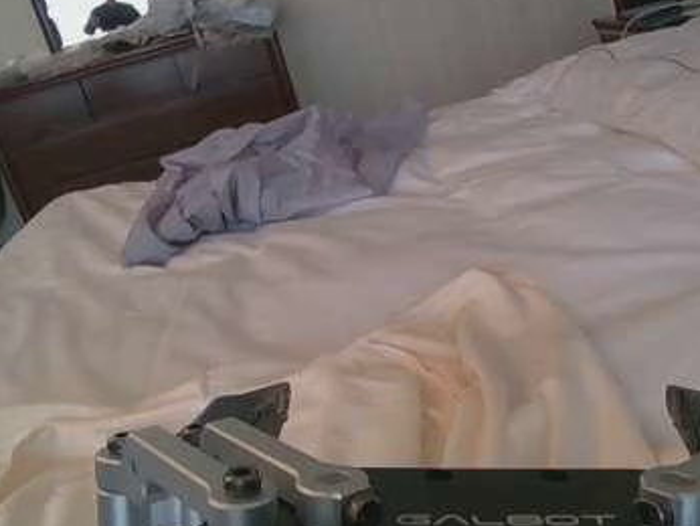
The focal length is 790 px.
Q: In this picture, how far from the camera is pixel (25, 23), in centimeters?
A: 342.2 cm
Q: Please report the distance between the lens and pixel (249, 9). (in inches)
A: 118.6 in
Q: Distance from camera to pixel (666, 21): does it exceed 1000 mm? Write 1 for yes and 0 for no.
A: 1
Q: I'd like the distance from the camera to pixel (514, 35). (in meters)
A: 3.590 m
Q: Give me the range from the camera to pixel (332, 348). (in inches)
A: 28.9 in
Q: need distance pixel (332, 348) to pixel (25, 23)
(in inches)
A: 125.6 in
